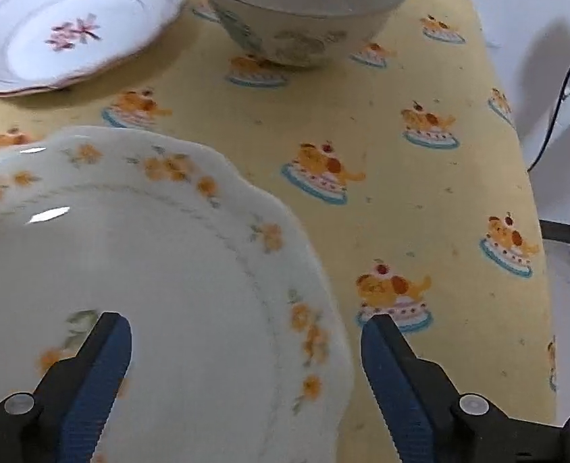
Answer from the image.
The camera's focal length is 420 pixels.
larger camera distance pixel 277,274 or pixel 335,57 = pixel 335,57
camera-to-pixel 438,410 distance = 77 mm
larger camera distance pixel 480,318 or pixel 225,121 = pixel 225,121
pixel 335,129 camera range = 236 mm
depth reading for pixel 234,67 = 254 mm
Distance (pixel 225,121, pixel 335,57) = 73 mm
